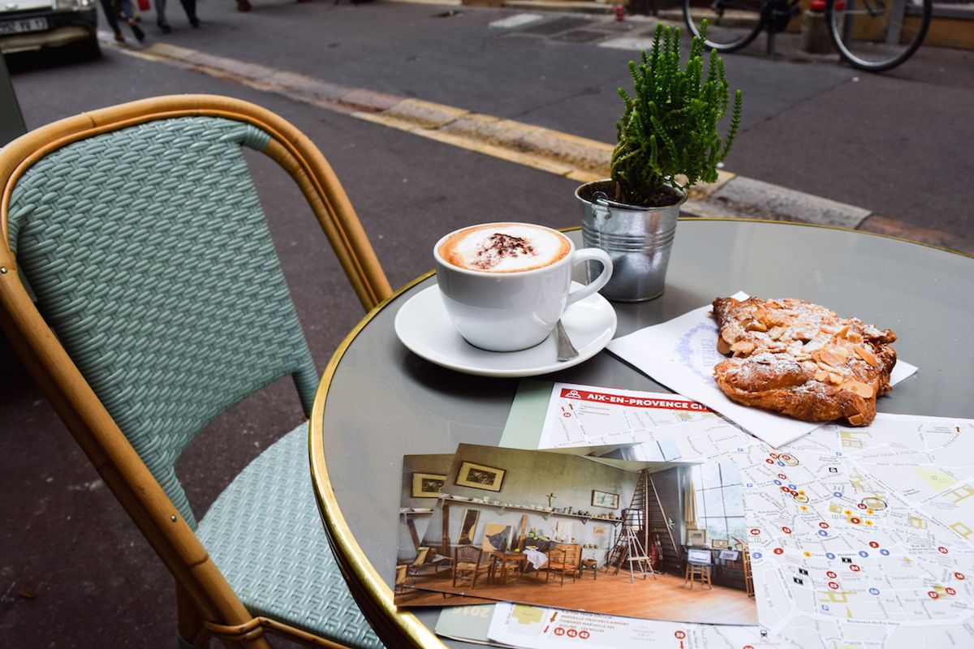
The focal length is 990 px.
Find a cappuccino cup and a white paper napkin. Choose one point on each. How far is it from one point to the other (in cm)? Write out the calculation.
Cappuccino cup: at (511, 281), depth ≈ 62.4 cm
White paper napkin: at (696, 363), depth ≈ 66.9 cm
Offset across the image ≈ 13.6 cm
Depth offset = 66.9 - 62.4 = 4.5 cm
Distance = √(offset across the image² + depth offset²) = √(13.6² + 4.5²) = 14.3 cm
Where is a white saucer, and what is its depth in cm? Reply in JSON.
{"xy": [473, 360], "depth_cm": 66.0}
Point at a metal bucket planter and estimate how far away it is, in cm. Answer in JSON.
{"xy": [629, 240], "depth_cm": 71.0}
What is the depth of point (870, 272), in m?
0.767
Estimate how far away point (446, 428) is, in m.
0.619
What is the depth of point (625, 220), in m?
0.700
